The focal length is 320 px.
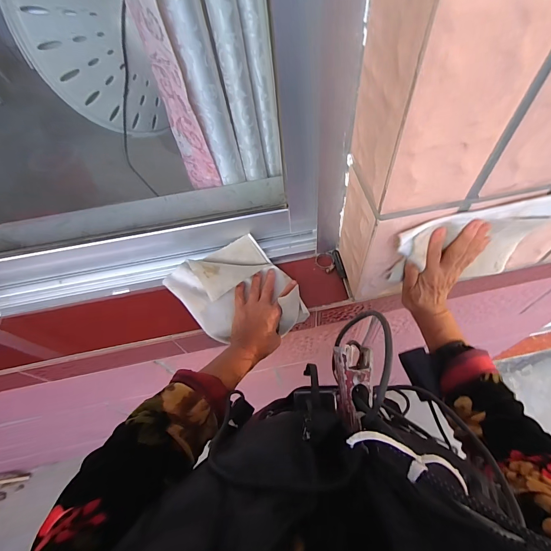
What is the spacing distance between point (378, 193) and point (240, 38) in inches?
12.93

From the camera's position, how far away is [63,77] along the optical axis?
0.649m

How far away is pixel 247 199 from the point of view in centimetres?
66.6

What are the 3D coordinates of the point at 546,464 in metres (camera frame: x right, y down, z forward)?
(0.259, 0.180, 0.292)

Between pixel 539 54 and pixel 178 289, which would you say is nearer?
pixel 539 54

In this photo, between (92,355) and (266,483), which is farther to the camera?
(92,355)

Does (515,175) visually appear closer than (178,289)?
Yes

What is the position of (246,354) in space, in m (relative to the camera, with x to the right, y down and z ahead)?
(-0.041, 0.115, 0.479)

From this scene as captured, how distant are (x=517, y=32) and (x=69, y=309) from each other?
0.763 meters

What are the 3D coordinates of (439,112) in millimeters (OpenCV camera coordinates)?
(131, -130, 244)

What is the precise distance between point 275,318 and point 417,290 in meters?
0.218

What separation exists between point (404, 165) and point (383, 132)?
36mm

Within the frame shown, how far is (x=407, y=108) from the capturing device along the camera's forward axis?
0.243 m

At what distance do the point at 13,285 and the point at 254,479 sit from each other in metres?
0.649

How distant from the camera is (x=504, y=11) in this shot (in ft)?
0.617

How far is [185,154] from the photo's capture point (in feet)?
2.118

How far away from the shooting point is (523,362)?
1.274m

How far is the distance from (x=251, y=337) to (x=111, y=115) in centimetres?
62.0

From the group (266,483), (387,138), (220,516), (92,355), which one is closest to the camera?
(220,516)

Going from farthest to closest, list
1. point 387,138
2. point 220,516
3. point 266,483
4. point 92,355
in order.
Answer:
1. point 92,355
2. point 387,138
3. point 266,483
4. point 220,516

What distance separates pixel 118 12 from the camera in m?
0.630

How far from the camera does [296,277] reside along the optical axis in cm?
57.4

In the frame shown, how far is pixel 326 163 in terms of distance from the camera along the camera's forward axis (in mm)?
420
